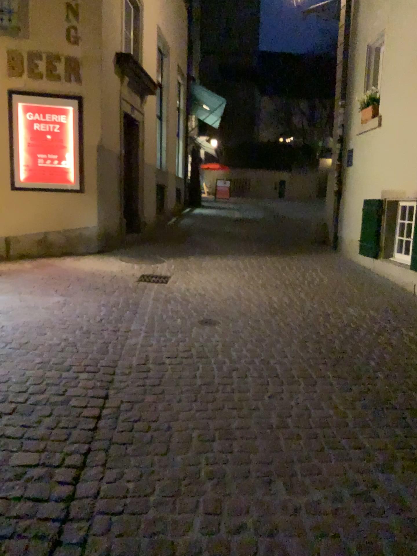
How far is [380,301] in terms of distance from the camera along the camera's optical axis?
15.9ft

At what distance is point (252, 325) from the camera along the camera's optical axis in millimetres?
3984

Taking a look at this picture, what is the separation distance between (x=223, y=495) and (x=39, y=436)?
3.12 ft

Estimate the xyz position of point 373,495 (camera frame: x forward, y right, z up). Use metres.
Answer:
(1.90, 0.68, -0.91)

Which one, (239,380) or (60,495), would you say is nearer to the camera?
(60,495)

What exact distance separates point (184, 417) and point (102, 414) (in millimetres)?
441

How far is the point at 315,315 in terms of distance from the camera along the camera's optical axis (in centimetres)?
434

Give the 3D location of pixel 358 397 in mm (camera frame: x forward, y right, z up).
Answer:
(2736, 889, -741)

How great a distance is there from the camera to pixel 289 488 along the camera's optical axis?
75.8 inches

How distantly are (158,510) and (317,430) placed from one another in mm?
954

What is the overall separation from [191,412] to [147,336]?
1.21m

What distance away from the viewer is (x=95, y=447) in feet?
7.17

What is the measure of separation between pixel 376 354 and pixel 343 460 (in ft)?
4.84

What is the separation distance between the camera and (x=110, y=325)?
3.85 meters

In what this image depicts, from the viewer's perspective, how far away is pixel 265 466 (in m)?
2.06

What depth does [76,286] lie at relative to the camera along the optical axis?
16.2 feet

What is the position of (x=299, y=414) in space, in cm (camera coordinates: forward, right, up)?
(253, 50, -78)

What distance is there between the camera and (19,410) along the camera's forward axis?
244 centimetres

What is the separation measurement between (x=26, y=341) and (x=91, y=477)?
1687mm
